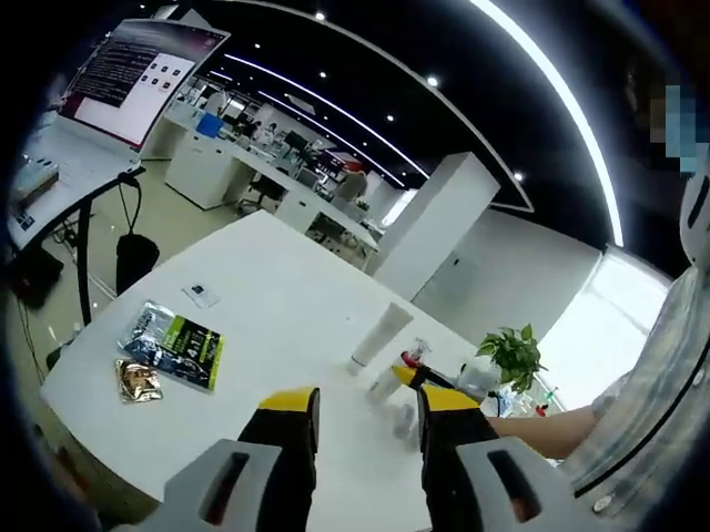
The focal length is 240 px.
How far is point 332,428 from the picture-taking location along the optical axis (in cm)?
32.8

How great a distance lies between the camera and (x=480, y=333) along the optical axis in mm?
2666

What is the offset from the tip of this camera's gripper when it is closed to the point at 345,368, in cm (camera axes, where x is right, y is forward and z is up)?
(-4.2, 37.1, -14.5)

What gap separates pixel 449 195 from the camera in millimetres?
2633

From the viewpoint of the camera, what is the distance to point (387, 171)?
205.24 inches

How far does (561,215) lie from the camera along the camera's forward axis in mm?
2171

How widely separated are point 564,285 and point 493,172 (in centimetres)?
177.5

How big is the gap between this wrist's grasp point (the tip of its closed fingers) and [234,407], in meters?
0.248

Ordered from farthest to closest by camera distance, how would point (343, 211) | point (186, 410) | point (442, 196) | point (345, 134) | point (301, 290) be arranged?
point (345, 134)
point (343, 211)
point (442, 196)
point (301, 290)
point (186, 410)

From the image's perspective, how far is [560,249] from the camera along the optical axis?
2.152 meters

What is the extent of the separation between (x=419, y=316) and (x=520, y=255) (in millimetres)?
2351

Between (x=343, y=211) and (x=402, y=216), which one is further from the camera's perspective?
(x=343, y=211)

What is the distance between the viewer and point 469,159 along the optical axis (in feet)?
8.046

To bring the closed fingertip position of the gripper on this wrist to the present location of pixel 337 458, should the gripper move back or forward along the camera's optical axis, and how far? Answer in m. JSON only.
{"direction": "forward", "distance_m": 0.155}

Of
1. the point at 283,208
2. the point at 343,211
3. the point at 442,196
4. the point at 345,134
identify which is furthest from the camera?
the point at 345,134

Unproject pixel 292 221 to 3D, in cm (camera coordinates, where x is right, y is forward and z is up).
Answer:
(-75.4, 227.5, 61.2)

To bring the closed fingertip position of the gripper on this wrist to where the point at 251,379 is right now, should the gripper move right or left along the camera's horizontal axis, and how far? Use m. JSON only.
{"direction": "left", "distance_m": 0.175}

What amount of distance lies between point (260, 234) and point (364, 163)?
16.812 ft

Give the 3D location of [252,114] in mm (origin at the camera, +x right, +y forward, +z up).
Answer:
(-2984, 4480, 4375)

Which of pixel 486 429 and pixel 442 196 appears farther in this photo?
pixel 442 196

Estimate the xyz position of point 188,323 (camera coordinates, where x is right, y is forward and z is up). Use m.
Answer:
(-0.289, 0.296, -0.069)

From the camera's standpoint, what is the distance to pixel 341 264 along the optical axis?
3.754ft

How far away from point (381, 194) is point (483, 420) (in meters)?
5.438

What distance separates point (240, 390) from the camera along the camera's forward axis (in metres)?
0.279

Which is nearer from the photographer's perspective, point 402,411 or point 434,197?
point 402,411

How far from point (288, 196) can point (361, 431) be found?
2267 millimetres

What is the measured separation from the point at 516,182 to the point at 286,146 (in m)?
4.796
